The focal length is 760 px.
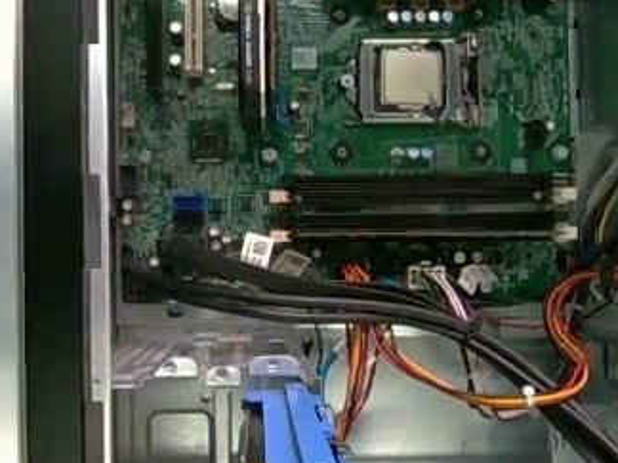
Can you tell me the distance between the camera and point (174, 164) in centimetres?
40.4

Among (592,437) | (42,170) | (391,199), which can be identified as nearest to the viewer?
(42,170)

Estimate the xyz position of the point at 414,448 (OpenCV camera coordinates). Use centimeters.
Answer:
(5.9, 12.2, 42.5)

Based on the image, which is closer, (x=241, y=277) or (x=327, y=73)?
(x=241, y=277)

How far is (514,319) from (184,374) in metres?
0.23

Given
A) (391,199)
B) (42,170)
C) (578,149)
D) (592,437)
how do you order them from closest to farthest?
(42,170)
(592,437)
(391,199)
(578,149)

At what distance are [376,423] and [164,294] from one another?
0.15 meters

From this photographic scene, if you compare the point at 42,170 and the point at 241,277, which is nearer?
the point at 42,170

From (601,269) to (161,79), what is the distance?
246 millimetres

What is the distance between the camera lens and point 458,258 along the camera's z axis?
1.324ft

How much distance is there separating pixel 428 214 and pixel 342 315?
0.09m

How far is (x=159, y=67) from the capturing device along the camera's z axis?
40.2 centimetres

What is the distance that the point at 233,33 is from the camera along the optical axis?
0.41m

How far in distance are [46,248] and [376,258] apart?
0.20 meters

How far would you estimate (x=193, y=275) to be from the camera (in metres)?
0.36

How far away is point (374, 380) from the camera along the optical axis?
1.395ft

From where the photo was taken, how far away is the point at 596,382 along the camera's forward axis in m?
0.39

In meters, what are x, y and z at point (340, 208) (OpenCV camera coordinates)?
(0.016, -0.012, 0.402)

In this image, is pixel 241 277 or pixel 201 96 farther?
pixel 201 96

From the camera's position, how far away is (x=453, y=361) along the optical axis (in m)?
0.43

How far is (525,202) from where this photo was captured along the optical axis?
0.41 meters

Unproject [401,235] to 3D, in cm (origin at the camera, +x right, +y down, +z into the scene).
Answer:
(4.7, 0.2, 39.6)

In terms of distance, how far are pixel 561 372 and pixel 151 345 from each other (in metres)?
0.21
